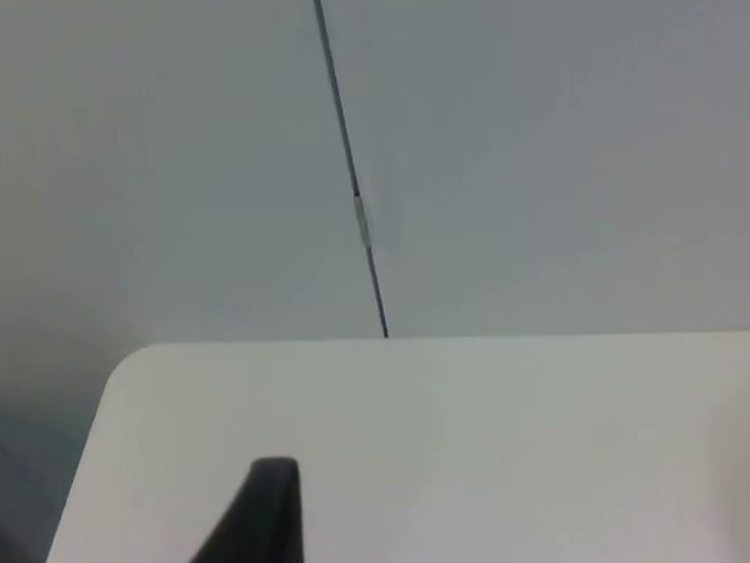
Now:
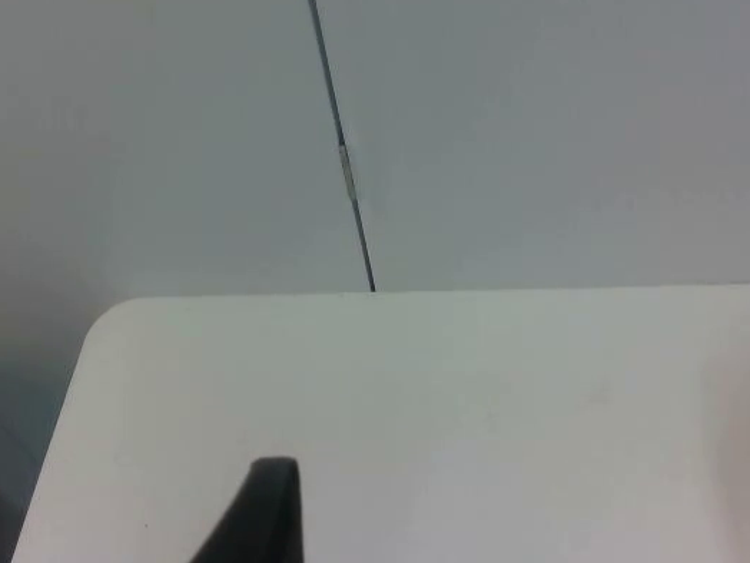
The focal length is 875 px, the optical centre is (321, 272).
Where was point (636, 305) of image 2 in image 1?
[643, 347]
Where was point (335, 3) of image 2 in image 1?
[348, 63]
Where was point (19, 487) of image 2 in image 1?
[36, 536]
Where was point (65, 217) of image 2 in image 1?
[89, 266]
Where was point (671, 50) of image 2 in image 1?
[668, 103]
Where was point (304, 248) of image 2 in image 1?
[319, 294]
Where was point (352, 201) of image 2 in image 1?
[366, 248]
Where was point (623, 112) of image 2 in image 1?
[624, 161]
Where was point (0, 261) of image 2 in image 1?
[25, 310]
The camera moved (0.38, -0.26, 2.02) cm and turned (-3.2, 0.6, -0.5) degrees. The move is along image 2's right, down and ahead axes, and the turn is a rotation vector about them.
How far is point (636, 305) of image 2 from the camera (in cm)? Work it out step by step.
In image 1: (643, 347)
Lens distortion: small
Corrected for the turn = (643, 347) rotated by (3.2, -0.6, 0.5) degrees = (631, 301)
Disparity in x = 631 - 636 = -5 px, too small to triangulate
Depth ≈ 58.8 cm
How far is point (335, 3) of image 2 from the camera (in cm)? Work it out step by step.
In image 1: (348, 63)
Lens distortion: small
Corrected for the turn = (348, 63) rotated by (3.2, -0.6, 0.5) degrees = (341, 11)
Disparity in y = 11 - 3 = 8 px, too small to triangulate
Depth ≈ 45.0 cm
